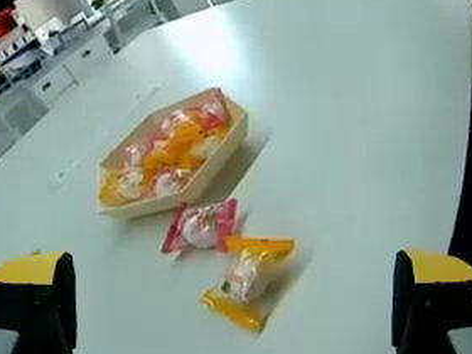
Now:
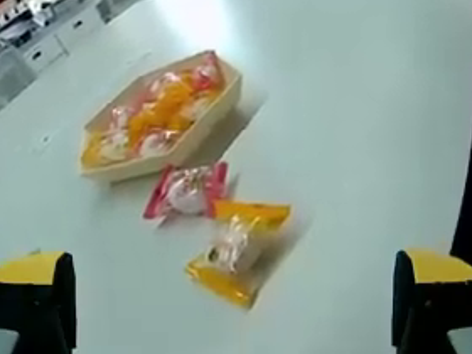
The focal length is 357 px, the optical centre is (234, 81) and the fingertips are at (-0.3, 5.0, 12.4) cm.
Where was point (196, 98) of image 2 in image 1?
[205, 136]
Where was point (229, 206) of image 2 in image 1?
[238, 241]
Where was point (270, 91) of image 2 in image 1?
[275, 127]
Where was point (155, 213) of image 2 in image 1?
[172, 248]
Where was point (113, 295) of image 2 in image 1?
[135, 324]
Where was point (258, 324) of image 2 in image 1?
[267, 350]
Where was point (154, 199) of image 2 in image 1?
[170, 235]
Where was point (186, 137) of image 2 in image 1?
[197, 175]
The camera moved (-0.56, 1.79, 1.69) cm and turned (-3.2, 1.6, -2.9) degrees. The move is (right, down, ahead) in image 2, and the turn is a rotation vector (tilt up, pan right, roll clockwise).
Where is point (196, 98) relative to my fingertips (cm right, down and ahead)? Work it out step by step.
Same point in image 1: (205, 136)
Lens distortion: small
Corrected for the turn = (205, 136) rotated by (3.2, -1.6, 2.9) degrees = (193, 114)
Shift in y = 114 - 98 = 16 px
Pixels from centre = 114 - 81 = 33 px
Depth = (focal length × move down - pixels from centre × move ahead) / shift = (357 × 1.79 - 33 × 1.69) / 16 = (639.03 - 55.77) / 16 = 583.26 / 16 = 36.5 cm
Right of the camera = (x - centre x) × depth / focal length = (196 - 234) × 36.5 / 357 = -3.9 cm
Down from the camera = (y - centre y) × depth / focal length = (98 - 81) × 36.5 / 357 = 1.7 cm
Offset = (right, down, depth) - fingertips = (-3.9, 1.7, 36.5) - (-0.3, 5.0, 12.4) = (-3.6, -3.3, 24.1) cm
Between the fingers? no
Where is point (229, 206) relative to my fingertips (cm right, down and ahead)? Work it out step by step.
Same point in image 1: (238, 241)
Lens distortion: too large to triangulate
Depth by eye ≈ 22.4 cm
Right of the camera ≈ -0.3 cm
Down from the camera ≈ 8.2 cm
Offset = (right, down, depth) - fingertips = (-0.3, 8.2, 22.4) - (-0.3, 5.0, 12.4) = (0.0, 3.2, 10.0) cm
Between the fingers? no
